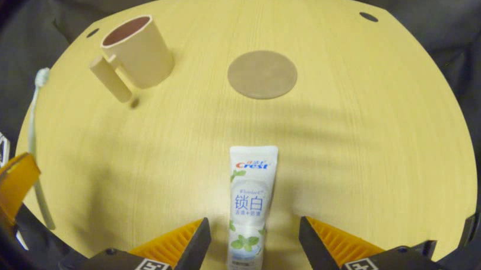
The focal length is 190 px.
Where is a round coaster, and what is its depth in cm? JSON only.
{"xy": [262, 75], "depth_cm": 24.4}
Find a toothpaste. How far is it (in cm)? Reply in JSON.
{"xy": [253, 159], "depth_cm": 19.0}
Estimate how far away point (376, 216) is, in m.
0.168
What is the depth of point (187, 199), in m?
0.184
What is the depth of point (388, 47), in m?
0.284
